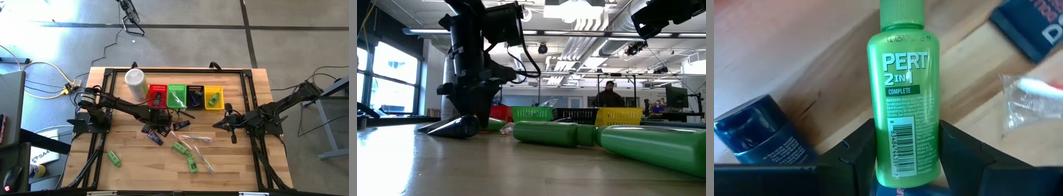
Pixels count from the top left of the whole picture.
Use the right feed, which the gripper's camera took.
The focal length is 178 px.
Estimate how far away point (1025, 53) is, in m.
0.110
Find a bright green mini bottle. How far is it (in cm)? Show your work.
Location: (904, 93)
Edges: (872, 93), (938, 93)
Span in the image = 938 - 872 = 66 px
Actual span ≈ 3.2 cm
Depth = focal length × actual span / span in the image = 178 × 3.2 / 66 = 8.6 cm
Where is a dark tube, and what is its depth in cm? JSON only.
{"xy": [758, 128], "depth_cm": 8.2}
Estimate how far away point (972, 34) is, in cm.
10.4
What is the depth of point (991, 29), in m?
0.104
